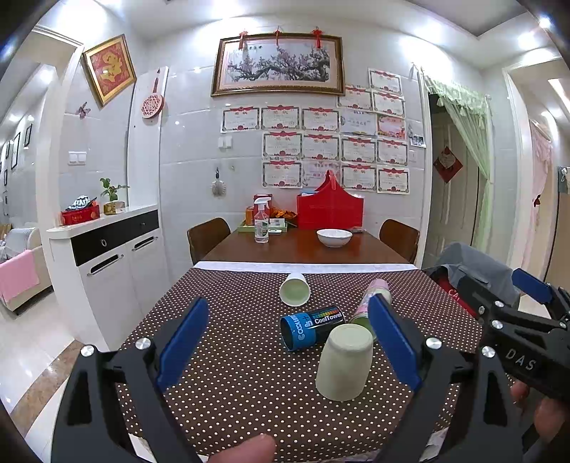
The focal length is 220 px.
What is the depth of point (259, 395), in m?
0.267
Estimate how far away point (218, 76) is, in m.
1.267
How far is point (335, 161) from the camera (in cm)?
144.5
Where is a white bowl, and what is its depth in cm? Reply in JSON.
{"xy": [333, 240], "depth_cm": 97.2}
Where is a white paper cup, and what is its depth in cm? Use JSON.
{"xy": [345, 364], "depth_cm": 23.8}
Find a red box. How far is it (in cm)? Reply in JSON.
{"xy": [331, 208], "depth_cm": 131.5}
